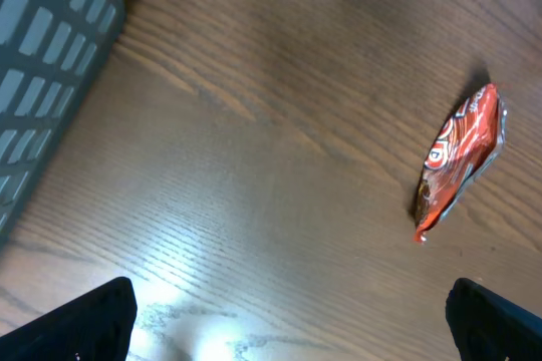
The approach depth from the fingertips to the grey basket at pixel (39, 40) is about 13 cm.
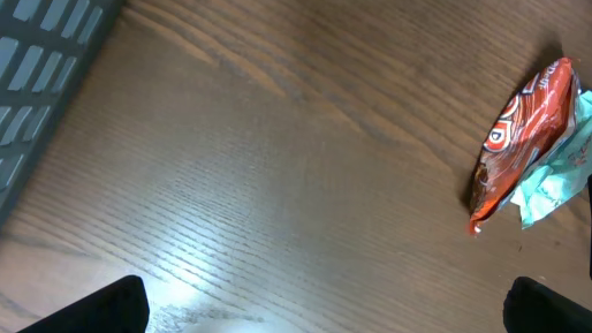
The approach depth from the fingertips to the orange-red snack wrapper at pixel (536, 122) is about 22 cm.
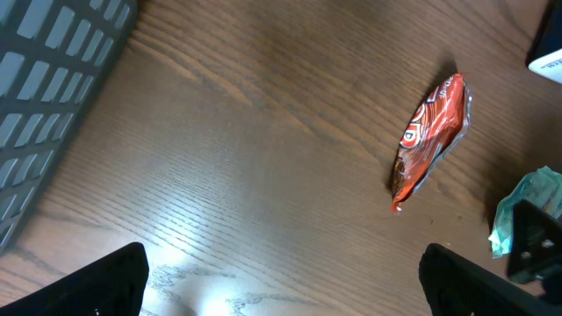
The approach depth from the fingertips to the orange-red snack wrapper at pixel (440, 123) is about 23 cm.
